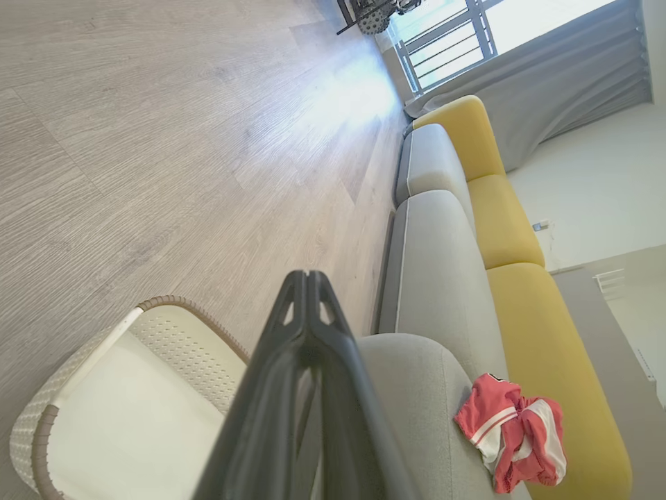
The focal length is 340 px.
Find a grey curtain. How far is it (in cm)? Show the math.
Pixel: (553, 91)
Edges: (517, 47), (561, 133)
Span in the image = √((561 − 517)² + (133 − 47)²) = 97 px
Actual span ≈ 91.7 cm
Distance = focal length × actual span ÷ span in the image = 340 × 91.7 ÷ 97 = 321.4 cm
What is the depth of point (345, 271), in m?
1.191
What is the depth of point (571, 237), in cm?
228.2
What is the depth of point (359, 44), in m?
2.567
